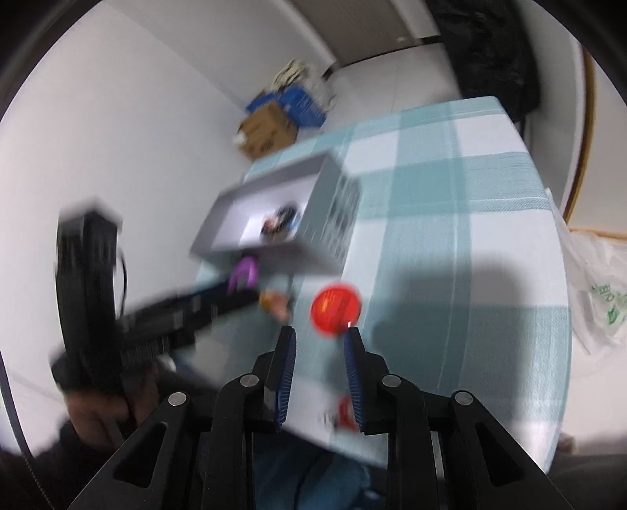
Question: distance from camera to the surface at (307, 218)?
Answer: Approximately 16.8 cm.

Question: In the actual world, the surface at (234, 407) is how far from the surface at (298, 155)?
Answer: Approximately 37.5 cm.

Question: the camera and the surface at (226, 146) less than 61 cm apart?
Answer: No.

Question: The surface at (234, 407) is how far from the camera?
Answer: Approximately 6.3 cm.

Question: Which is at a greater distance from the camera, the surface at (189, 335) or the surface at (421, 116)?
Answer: The surface at (421, 116).

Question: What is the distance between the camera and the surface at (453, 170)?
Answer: Approximately 18.5 cm.

